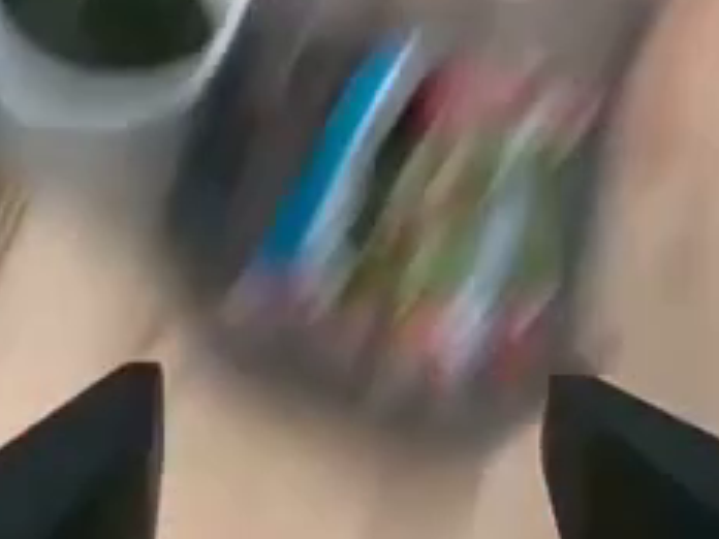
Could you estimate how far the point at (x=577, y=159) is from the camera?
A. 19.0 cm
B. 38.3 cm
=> B
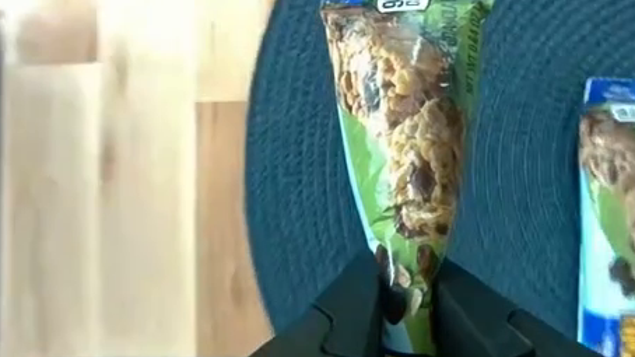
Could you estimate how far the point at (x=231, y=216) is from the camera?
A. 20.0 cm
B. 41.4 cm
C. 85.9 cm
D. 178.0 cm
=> A
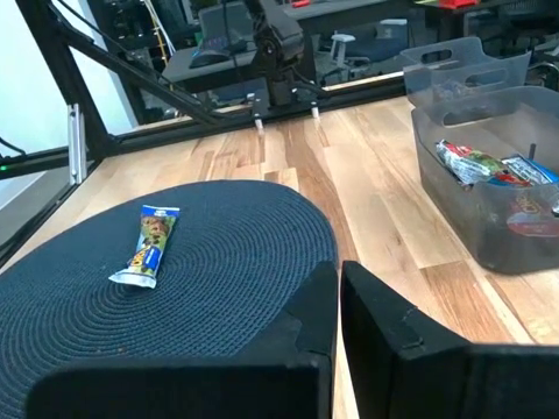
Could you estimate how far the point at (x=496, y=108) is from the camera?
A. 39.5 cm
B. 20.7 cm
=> A
